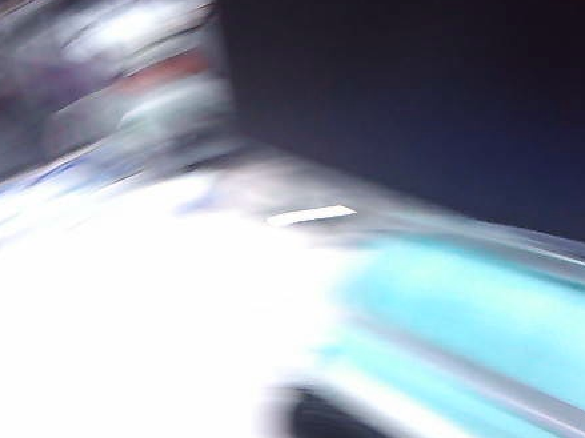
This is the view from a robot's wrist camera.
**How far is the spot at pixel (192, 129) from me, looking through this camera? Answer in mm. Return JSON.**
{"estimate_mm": 813}

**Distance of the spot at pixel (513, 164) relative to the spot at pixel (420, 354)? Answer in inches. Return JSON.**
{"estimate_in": 5.2}

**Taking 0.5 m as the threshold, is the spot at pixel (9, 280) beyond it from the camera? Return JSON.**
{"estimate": true}

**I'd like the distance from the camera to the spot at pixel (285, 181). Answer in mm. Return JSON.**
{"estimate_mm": 732}

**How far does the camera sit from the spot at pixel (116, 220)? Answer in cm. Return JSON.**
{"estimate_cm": 71.8}

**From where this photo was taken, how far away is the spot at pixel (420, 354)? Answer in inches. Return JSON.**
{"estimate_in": 15.4}

